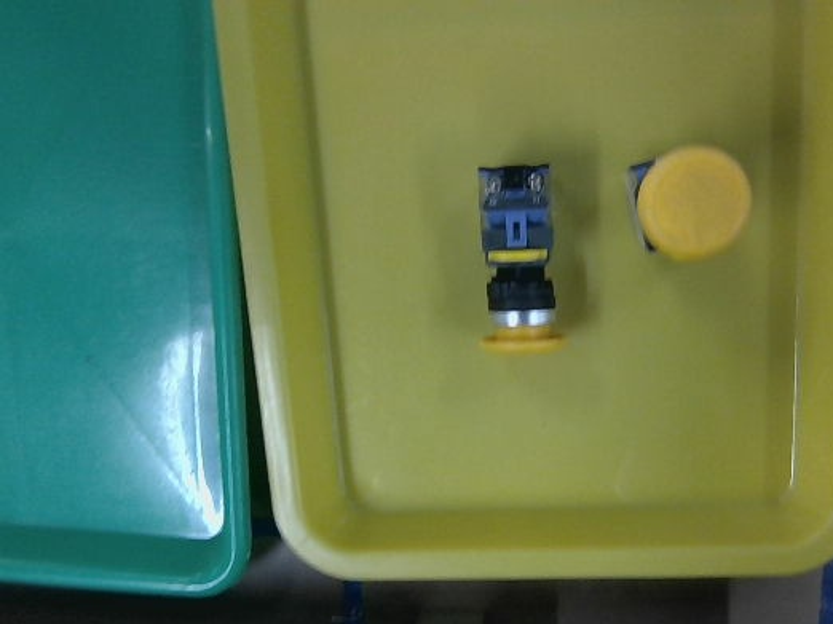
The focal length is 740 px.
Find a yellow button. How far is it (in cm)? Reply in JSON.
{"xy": [693, 192], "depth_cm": 25.6}
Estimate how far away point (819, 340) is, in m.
0.320
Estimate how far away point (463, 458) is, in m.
0.355
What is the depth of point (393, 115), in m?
0.325
